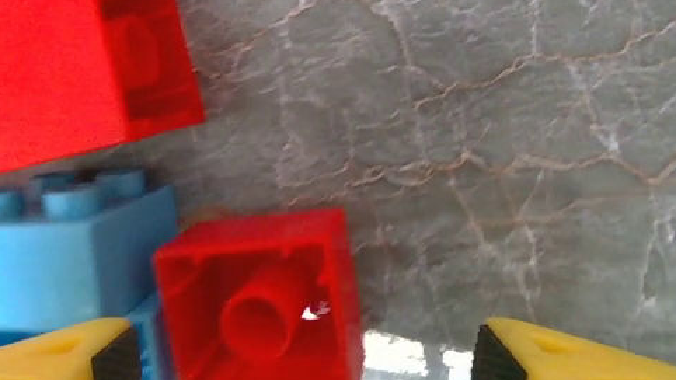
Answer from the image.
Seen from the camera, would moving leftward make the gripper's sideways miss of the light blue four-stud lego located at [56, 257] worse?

no

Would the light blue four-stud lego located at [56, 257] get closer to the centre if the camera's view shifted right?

no

